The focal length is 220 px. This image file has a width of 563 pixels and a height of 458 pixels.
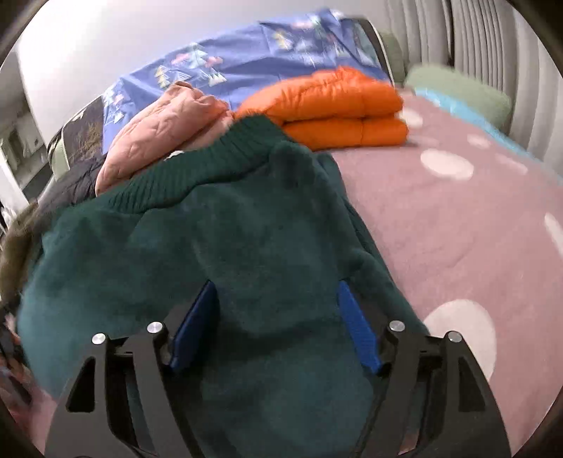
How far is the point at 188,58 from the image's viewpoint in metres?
0.731

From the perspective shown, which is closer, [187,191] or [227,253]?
[227,253]

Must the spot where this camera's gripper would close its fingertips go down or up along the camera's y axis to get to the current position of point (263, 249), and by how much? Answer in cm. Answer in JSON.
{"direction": "up", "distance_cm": 2.6}

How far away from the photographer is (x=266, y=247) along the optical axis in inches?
4.95

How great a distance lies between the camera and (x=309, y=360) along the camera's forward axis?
0.088m

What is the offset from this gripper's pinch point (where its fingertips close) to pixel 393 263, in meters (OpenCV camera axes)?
(0.078, -0.014, 0.007)

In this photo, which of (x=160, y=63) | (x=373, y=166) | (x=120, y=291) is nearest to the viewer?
(x=120, y=291)

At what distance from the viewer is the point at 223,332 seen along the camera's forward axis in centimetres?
9.7

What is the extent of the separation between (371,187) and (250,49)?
0.999 meters

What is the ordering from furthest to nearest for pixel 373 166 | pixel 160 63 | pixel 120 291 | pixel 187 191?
pixel 160 63 > pixel 373 166 > pixel 187 191 > pixel 120 291

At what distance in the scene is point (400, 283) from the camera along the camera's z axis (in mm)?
125

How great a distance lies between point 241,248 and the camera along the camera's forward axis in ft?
0.413

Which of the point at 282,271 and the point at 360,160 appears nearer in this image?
the point at 282,271

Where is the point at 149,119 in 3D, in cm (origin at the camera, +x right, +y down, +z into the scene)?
(-18.2, -15.5, 23.2)

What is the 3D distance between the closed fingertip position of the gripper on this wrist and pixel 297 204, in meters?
0.057

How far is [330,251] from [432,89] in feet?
3.422

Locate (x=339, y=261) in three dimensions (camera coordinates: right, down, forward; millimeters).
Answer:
(33, 17, 117)

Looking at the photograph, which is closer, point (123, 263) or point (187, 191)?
point (123, 263)

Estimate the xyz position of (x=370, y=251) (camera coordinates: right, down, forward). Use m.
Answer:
(0.053, 0.012, 0.118)

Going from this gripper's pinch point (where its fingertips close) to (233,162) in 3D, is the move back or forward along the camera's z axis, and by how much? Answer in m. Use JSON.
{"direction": "forward", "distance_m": 0.030}

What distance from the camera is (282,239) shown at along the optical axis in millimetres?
128

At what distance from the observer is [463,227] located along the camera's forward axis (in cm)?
13.5

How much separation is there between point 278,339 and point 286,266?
40 mm

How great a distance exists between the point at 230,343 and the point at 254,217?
78mm

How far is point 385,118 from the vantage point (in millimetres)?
224

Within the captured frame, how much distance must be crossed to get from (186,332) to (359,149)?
0.825ft

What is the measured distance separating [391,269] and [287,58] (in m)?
1.032
